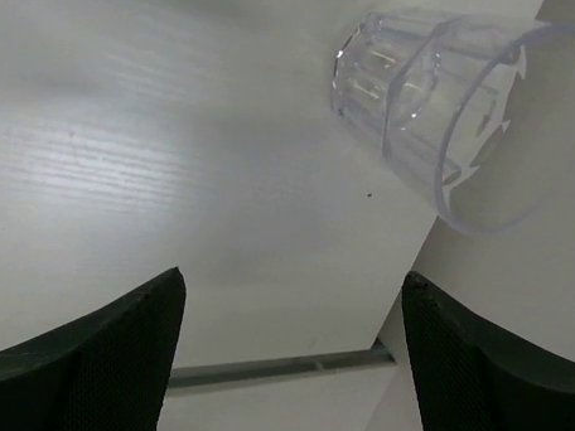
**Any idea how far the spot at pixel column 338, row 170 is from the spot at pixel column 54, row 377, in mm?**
Approximately 203 millimetres.

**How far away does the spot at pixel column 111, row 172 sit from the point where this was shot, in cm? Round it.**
It's roughly 21 centimetres from the lens.

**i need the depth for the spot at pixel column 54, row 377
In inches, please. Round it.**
Estimated at 3 inches.

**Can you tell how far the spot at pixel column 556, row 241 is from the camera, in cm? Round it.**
Somewhere near 28 centimetres.

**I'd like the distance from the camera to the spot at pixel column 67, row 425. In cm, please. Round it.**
Its depth is about 8 centimetres.

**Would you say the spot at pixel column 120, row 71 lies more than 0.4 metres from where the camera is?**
no

